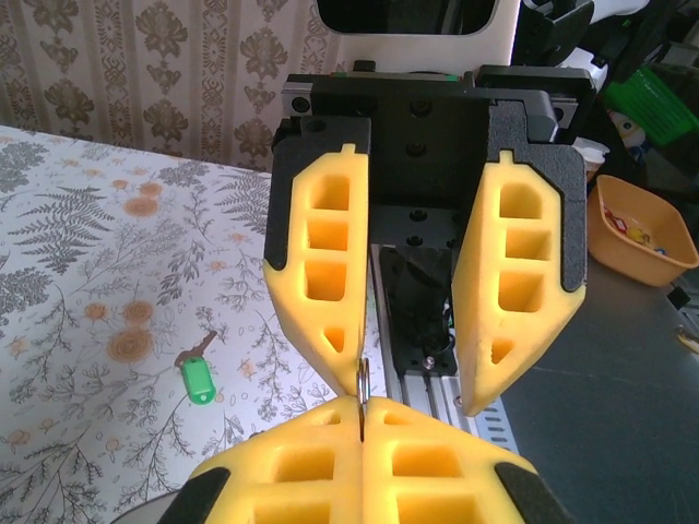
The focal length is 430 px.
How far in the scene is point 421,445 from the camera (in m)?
0.072

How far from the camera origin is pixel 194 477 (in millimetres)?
62

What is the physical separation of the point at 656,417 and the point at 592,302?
18.2cm

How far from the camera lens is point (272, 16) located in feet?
1.915

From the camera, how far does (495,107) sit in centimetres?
11.8

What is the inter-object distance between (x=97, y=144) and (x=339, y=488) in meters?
0.709

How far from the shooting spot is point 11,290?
0.416 m

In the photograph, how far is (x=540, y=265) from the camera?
0.338 ft

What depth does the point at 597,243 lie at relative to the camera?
0.708m

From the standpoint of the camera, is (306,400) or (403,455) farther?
(306,400)

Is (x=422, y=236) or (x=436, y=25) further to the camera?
(x=422, y=236)

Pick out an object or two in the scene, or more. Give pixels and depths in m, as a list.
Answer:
- green key (197, 379): 0.392 m
- table (87, 217): 0.513 m

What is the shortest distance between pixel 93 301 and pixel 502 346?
44.6 cm

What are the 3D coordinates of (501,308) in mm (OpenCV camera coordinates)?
(39, 12, 112)

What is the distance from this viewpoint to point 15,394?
349 mm

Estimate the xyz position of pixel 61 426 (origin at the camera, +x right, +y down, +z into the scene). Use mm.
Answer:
(-235, 132, 340)

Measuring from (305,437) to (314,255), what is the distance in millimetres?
46
